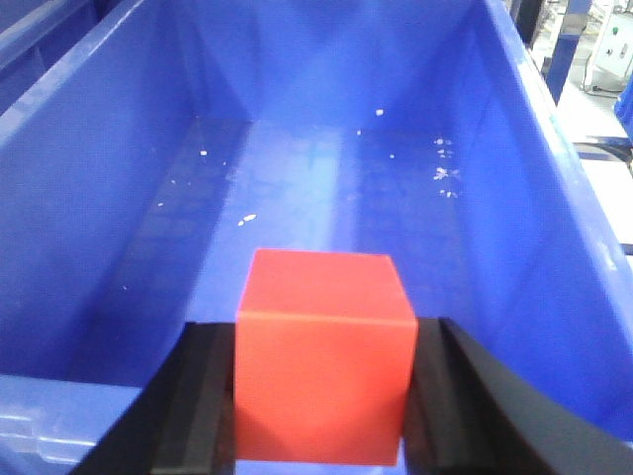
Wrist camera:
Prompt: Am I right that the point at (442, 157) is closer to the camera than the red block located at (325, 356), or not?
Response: No.

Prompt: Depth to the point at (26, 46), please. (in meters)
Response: Its depth is about 0.414 m.

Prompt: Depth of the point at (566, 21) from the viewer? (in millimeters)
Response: About 779 mm from the camera.

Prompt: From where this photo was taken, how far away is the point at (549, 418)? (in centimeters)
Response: Approximately 7.2 cm.

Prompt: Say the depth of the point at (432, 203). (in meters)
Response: Somewhere near 0.510 m.

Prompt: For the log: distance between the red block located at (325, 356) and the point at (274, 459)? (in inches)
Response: Around 1.0 in.

